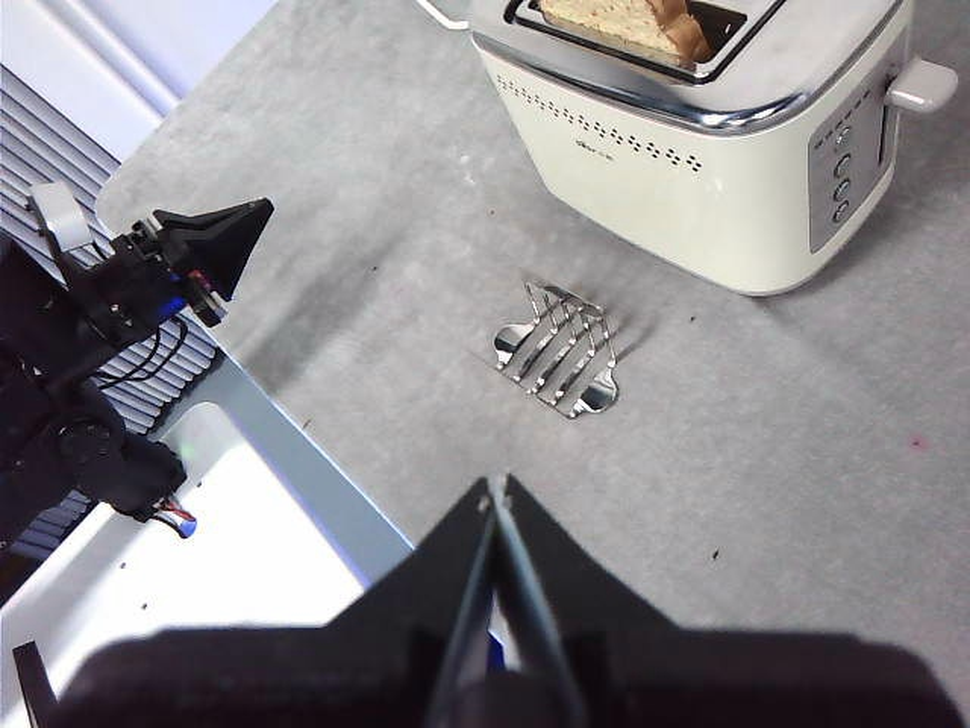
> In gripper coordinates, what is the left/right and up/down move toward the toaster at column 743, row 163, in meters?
It's 0.125 m to the right and 0.040 m up in the gripper's frame.
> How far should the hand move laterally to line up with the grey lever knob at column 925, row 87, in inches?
About 8.5 in to the right, I think.
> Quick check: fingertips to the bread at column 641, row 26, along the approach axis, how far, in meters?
The bread at column 641, row 26: 0.292 m.
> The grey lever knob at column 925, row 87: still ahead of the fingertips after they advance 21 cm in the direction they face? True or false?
True.
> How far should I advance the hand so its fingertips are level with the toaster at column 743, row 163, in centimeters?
It's 25.8 cm.
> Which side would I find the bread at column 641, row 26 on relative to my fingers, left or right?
Going by the photo, right.
